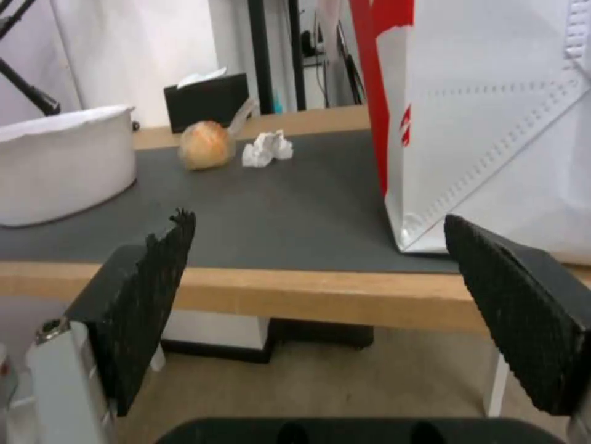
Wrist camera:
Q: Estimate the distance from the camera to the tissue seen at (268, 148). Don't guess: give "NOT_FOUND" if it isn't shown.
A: Approximately 48.9 centimeters
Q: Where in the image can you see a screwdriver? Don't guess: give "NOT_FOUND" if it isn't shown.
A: NOT_FOUND
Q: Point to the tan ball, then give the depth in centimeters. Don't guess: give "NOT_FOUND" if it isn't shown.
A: (203, 145), 50.2 centimeters
